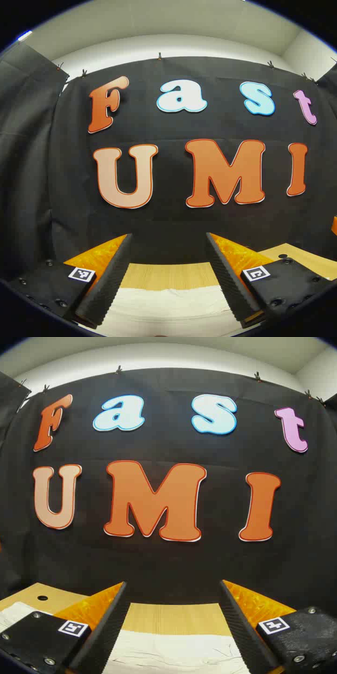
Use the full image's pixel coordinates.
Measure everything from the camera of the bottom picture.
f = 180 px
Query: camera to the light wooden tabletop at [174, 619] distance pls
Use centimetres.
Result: 52.7 cm
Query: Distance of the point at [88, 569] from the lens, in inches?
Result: 23.6 in
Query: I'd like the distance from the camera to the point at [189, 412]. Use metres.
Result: 0.578 m
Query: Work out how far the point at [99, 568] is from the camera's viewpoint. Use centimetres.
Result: 59.9 cm
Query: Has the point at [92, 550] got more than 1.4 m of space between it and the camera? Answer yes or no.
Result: no
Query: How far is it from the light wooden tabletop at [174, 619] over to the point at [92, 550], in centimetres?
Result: 43.5 cm
